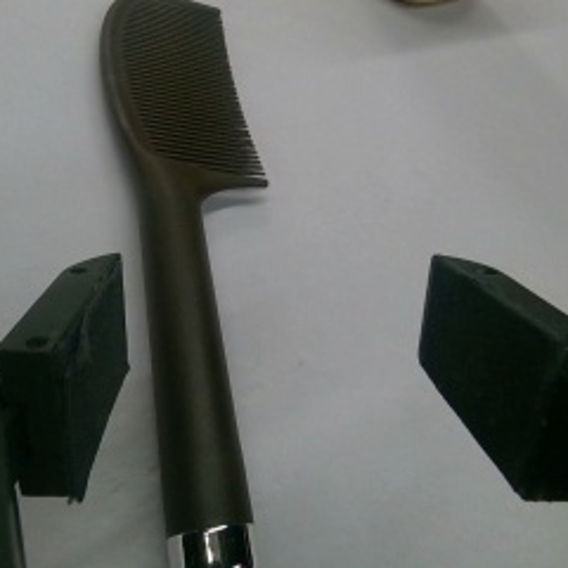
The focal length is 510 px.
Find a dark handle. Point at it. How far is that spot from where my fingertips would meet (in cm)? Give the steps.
Where the fingertips would meet: at (269, 313), depth: about 11.2 cm
Dark handle: at (207, 495), depth: about 11.0 cm
Forward = object depth - fingertip depth = 11.0 - 11.2 = -0.2 cm
Right of the fingertips: about -1.3 cm
Down from the fingertips: about 3.9 cm
Distance = sqrt(forward^2 + right^2 + down^2) = sqrt((-0.2)^2 + (-1.3)^2 + 3.9^2) = 4.1 cm
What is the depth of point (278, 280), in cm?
16.4
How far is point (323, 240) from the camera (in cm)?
17.7
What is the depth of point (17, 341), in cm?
7.0
